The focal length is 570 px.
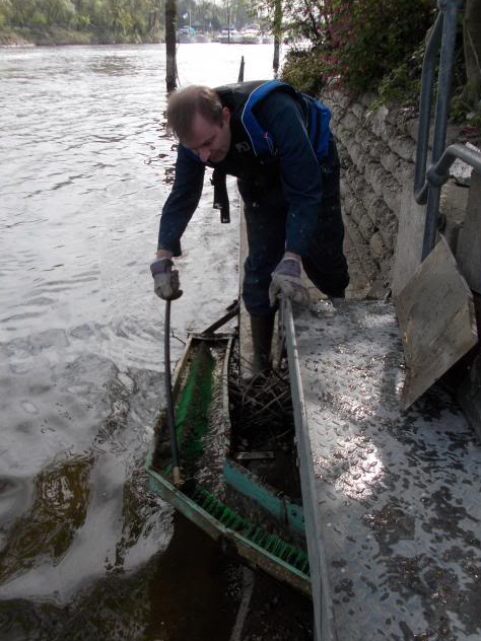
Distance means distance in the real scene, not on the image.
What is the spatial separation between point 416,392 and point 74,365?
12.3ft

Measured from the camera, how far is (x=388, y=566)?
1401 millimetres

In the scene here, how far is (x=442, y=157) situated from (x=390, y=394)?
106cm

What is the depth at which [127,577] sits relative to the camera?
2.93 m

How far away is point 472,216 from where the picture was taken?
2.35 m

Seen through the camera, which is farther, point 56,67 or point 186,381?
point 56,67

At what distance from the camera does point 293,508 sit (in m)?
2.63

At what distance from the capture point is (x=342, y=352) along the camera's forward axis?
91.8 inches

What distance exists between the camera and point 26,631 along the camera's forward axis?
2.65 meters

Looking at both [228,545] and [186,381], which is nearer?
[228,545]

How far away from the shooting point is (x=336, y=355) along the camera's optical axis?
231cm

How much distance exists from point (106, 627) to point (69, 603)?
255 millimetres

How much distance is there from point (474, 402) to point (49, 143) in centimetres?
1451

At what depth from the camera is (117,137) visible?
619 inches

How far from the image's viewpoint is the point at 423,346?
2.11 m

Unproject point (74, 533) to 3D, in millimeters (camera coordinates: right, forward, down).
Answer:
(-944, 3223, 1215)

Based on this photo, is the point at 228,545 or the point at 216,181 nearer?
the point at 228,545

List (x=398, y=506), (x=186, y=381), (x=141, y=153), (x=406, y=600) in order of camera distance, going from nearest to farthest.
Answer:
1. (x=406, y=600)
2. (x=398, y=506)
3. (x=186, y=381)
4. (x=141, y=153)

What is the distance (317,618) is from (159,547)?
177 cm

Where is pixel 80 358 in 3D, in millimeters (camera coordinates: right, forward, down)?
(-1458, 5168, 347)

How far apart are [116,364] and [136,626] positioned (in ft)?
8.94

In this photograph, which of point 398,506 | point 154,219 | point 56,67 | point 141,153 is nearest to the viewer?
point 398,506

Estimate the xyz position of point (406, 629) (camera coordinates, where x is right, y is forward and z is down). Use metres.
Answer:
(0.37, 1.26, 0.68)
